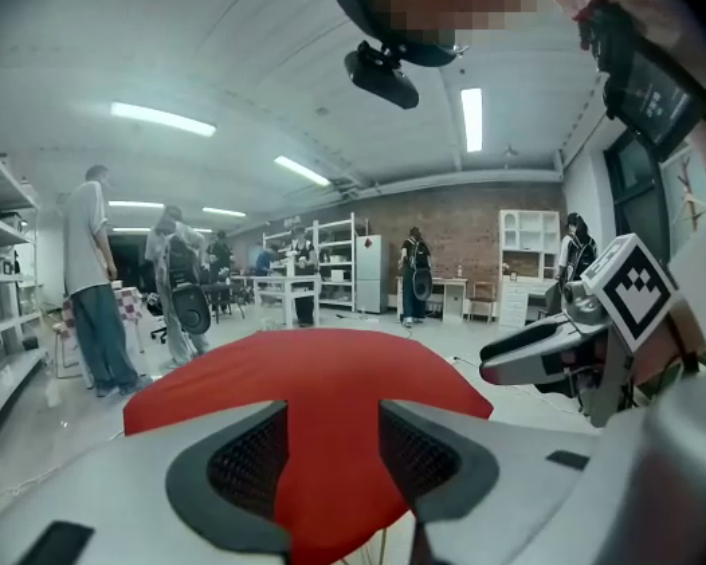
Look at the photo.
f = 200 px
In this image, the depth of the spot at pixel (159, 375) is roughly 1.26 m.
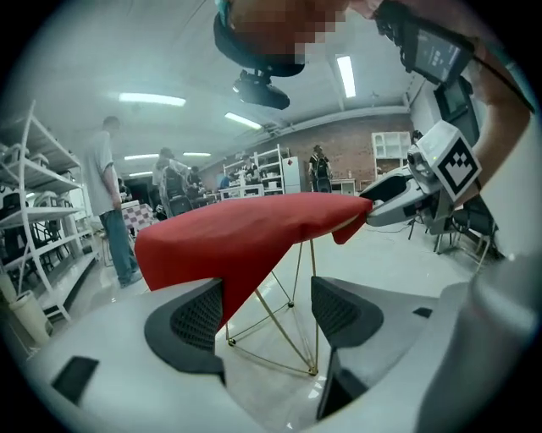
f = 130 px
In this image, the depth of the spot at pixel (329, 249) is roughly 1.37 m.
